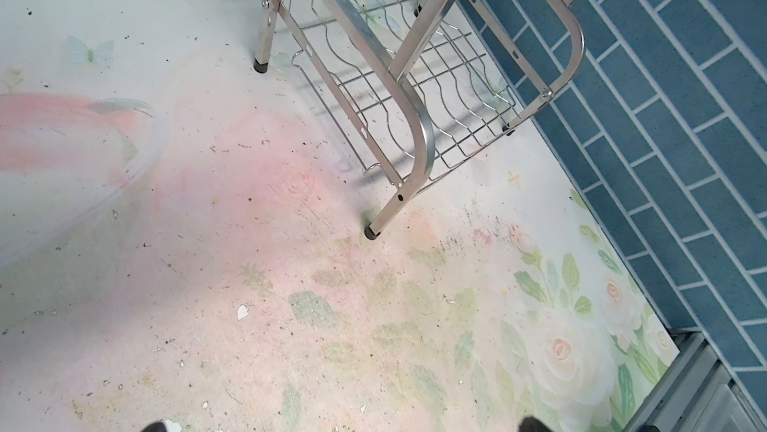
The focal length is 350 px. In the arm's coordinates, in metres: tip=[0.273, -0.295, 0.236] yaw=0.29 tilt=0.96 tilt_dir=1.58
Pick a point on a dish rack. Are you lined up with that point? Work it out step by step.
Dish rack: at (373, 62)
Spot straight below the gripper: (239, 410)
Offset right in the picture ≈ 0.054 m
Offset up in the picture ≈ 0.226 m
Picture right, in the arm's axes = (cos(yaw), sin(yaw)) = (cos(0.29), sin(0.29)) = (0.958, 0.286)
Picture up, in the arm's axes = (-sin(yaw), cos(yaw)) = (-0.286, 0.958)
Move = offset right * picture right + offset up * picture up = 0.054 * (0.958, 0.286) + 0.226 * (-0.286, 0.958) = (-0.013, 0.232) m
Goal = tip + move = (0.273, -0.295) + (-0.013, 0.232) = (0.260, -0.063) m
Distance to move = sqrt((-0.013)^2 + 0.232^2) = 0.232 m
Lined up (within 0.02 m)? 0.232 >= 0.02, so no
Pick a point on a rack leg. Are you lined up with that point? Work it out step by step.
Rack leg: at (272, 15)
Spot straight below the gripper: (239, 410)
Offset right in the picture ≈ -0.018 m, ignoring height (the point only appears right of the landing spot because of the viewpoint)
Offset up in the picture ≈ 0.334 m
Picture right, in the arm's axes = (cos(yaw), sin(yaw)) = (cos(0.29), sin(0.29)) = (0.958, 0.286)
Picture up, in the arm's axes = (-sin(yaw), cos(yaw)) = (-0.286, 0.958)
Move = offset right * picture right + offset up * picture up = -0.018 * (0.958, 0.286) + 0.334 * (-0.286, 0.958) = (-0.113, 0.315) m
Goal = tip + move = (0.273, -0.295) + (-0.113, 0.315) = (0.160, 0.020) m
Distance to move = sqrt((-0.113)^2 + 0.315^2) = 0.335 m
Lined up (within 0.02 m)? 0.335 >= 0.02, so no
